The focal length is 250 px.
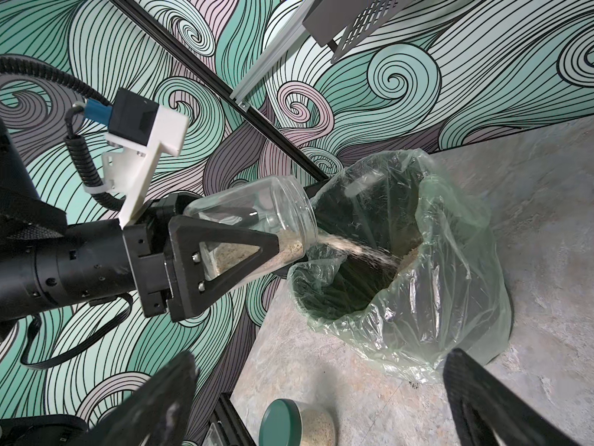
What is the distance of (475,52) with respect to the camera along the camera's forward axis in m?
0.389

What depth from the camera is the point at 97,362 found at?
617 millimetres

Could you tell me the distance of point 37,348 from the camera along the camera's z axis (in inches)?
22.24

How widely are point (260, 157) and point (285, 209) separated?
648 mm

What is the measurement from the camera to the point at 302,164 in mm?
895

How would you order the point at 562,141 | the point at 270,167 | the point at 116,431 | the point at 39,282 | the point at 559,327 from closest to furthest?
the point at 116,431
the point at 39,282
the point at 559,327
the point at 562,141
the point at 270,167

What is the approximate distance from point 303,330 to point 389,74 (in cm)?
56.2

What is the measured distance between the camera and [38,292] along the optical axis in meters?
0.178

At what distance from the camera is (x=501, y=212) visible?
0.392 meters

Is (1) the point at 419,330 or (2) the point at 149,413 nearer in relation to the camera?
(2) the point at 149,413

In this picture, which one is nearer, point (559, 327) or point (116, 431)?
point (116, 431)

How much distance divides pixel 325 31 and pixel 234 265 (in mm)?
295

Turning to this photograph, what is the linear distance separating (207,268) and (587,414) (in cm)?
39.8

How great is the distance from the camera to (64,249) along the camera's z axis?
181mm

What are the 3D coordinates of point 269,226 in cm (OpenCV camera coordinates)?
(-2.3, 0.3, 21.7)

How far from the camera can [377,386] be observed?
412 mm

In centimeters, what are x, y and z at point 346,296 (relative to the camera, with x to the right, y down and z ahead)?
(7.3, 9.8, 35.8)
